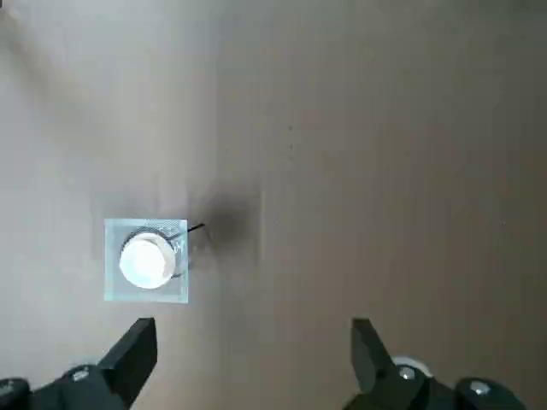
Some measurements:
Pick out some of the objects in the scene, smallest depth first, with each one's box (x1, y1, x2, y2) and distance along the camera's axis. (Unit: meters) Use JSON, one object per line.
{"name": "white round knob", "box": [119, 232, 176, 289], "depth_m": 0.474}
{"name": "clear square plastic box", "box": [104, 219, 189, 303], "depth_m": 0.493}

